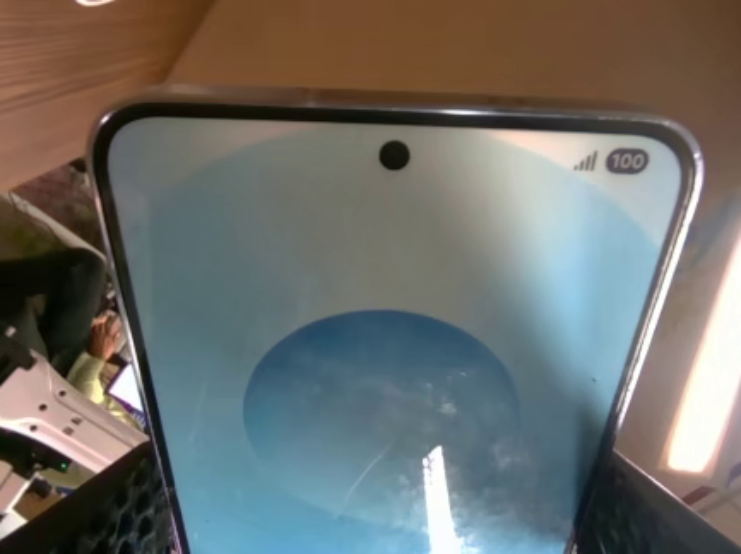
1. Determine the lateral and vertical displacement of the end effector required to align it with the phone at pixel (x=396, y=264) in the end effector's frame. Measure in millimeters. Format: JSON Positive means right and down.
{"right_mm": 3, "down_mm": -42}
